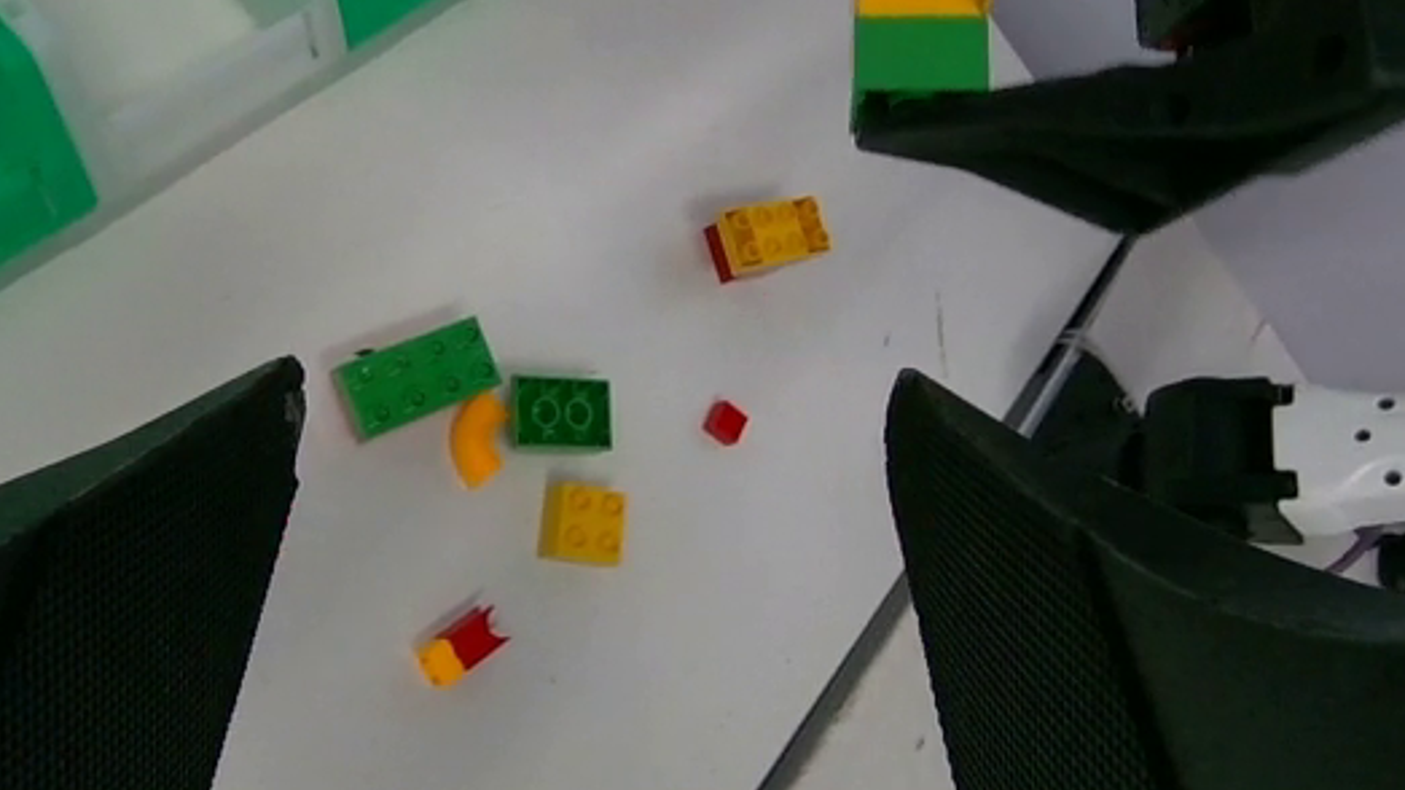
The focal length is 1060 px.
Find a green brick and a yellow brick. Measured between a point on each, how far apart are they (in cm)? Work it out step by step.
Green brick: pixel (560, 409), depth ≈ 46.5 cm
Yellow brick: pixel (584, 522), depth ≈ 45.7 cm
Difference across the image ≈ 4.9 cm
Depth difference = 46.5 - 45.7 = 0.8 cm
Straight-line distance = √(difference across the image² + depth difference²) = √(4.9² + 0.8²) = 5.0 cm
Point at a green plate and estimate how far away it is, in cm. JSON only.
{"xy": [417, 380], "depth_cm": 42.5}
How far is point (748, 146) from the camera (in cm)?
59.2
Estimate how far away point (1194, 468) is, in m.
0.520
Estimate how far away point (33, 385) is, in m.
0.379
